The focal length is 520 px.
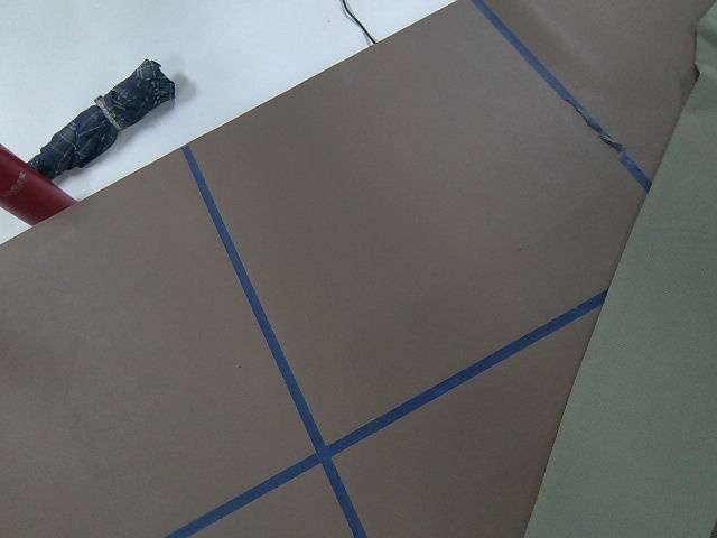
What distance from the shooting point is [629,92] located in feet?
1.830

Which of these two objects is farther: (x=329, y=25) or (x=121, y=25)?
(x=121, y=25)

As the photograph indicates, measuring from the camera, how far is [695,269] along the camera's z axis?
0.479 meters

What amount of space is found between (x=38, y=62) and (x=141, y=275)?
54.5 cm

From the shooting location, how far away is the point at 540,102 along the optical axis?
0.571m

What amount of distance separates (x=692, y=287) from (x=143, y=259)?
0.555m

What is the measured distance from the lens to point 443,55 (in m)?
0.616

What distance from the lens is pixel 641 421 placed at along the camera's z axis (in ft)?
1.441

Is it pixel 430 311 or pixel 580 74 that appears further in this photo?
pixel 580 74

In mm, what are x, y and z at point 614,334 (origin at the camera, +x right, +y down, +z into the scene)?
(230, 56, 470)

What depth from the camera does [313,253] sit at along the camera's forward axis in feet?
1.802

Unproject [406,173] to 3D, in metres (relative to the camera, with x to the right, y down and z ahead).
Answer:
(0.051, -0.107, 0.566)

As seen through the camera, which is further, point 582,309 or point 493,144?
point 493,144

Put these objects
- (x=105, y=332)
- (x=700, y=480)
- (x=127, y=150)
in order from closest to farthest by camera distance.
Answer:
(x=700, y=480)
(x=105, y=332)
(x=127, y=150)

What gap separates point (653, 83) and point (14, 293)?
74.5 centimetres

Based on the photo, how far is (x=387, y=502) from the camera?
44.9cm

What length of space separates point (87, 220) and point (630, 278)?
23.23 inches

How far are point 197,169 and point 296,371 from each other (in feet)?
0.902

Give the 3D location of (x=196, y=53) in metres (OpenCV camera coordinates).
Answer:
(-0.258, -0.348, 0.828)

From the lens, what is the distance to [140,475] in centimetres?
49.2

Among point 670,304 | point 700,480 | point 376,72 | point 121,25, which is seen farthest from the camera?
point 121,25

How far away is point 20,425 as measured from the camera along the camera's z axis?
529mm

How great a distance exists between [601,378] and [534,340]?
0.063 m
